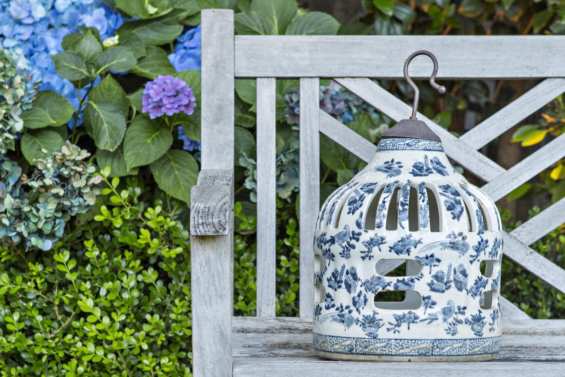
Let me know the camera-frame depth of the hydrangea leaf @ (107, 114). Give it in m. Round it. 2.10
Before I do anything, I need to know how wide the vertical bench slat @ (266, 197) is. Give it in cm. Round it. 3
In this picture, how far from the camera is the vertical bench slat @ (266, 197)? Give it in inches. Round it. 77
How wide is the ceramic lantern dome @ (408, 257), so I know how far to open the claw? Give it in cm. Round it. 22
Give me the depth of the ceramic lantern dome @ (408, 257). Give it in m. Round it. 1.55
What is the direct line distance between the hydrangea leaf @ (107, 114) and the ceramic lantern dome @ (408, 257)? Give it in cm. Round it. 73
